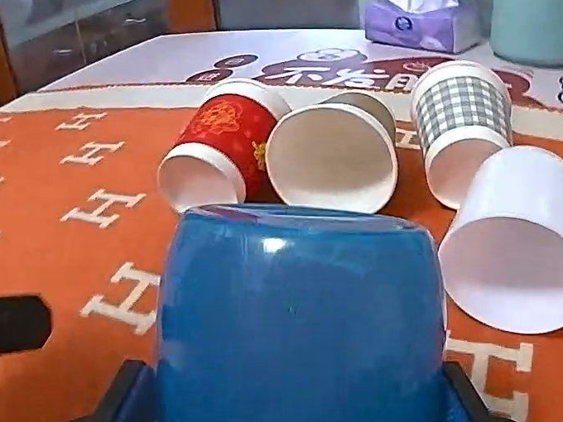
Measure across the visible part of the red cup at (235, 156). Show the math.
Actual size ≈ 5.9 cm
Edges: (187, 124), (266, 178)
Apparent size = √((266 − 187)² + (178 − 124)²) = 96 px
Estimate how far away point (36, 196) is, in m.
0.38
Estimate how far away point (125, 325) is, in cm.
24.4
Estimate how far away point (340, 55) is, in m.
0.63
